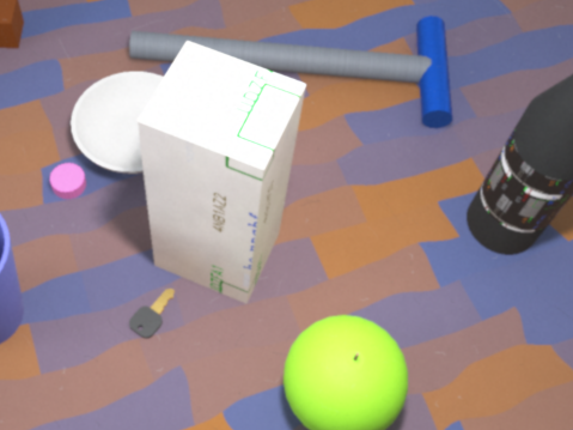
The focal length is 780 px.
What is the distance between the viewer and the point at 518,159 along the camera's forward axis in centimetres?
54.9

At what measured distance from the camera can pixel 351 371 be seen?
0.50m

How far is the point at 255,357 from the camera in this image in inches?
22.69

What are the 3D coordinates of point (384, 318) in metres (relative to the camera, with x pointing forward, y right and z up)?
(0.602, 0.075, -0.079)

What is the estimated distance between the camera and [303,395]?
1.660 ft

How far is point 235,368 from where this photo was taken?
1.873 feet

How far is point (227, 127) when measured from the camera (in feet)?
1.45

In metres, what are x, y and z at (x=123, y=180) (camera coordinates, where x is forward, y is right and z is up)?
(0.639, -0.135, 0.029)

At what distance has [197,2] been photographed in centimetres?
74.4

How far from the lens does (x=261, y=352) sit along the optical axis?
579mm

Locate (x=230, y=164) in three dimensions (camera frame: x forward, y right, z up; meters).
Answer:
(0.439, -0.032, 0.028)

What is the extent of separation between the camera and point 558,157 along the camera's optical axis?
520mm
